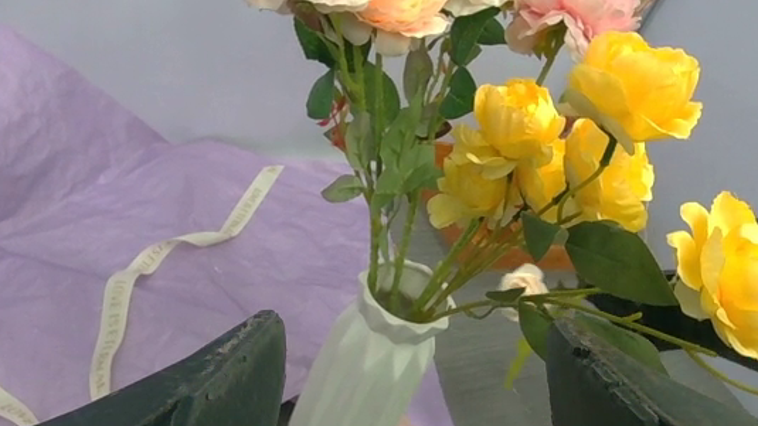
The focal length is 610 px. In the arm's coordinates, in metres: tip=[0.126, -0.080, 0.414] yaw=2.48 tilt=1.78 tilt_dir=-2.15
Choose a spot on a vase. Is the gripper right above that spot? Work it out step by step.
Vase: pixel (370, 367)
Going straight down, the gripper lands: below the image
Offset right in the image ≈ 0.046 m
Offset up in the image ≈ 0.177 m
Image right, in the arm's axes = (cos(yaw), sin(yaw)) = (cos(2.48), sin(2.48)) = (-0.789, 0.614)
Image up, in the arm's axes = (-sin(yaw), cos(yaw)) = (-0.614, -0.789)
Move = offset right × image right + offset up × image up = 0.046 × (-0.789, 0.614) + 0.177 × (-0.614, -0.789) = (-0.145, -0.111) m
New position = tip + move = (0.126, -0.080) + (-0.145, -0.111) = (-0.019, -0.191) m
Length of the move = √((-0.145)² + (-0.111)²) = 0.183 m
Lined up (within 0.02 m)? 0.183 ≥ 0.02, so no
